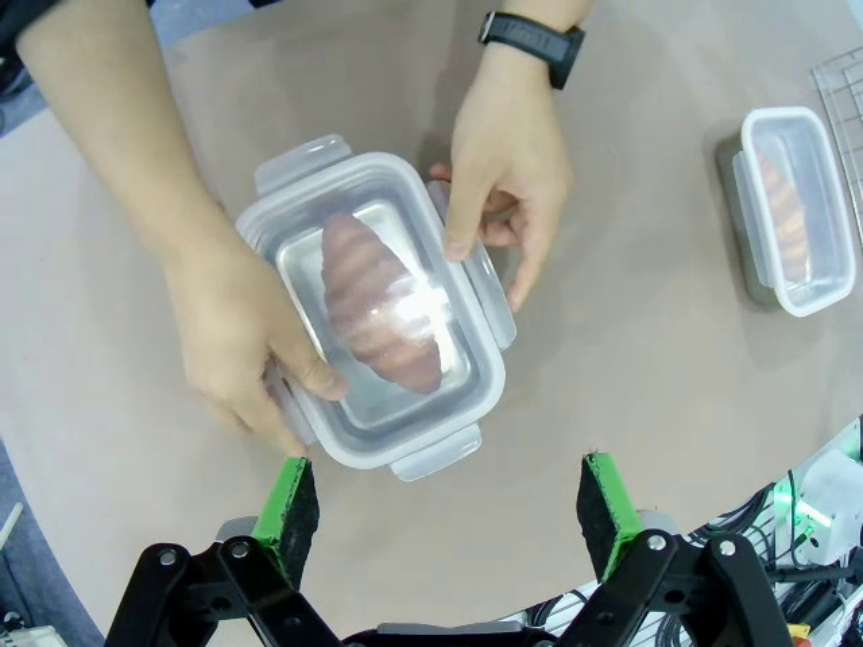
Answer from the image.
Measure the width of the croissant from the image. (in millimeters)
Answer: That'd be about 61 mm.
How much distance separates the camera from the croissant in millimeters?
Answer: Roughly 328 mm from the viewpoint.
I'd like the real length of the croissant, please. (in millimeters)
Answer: Maybe 130 mm.
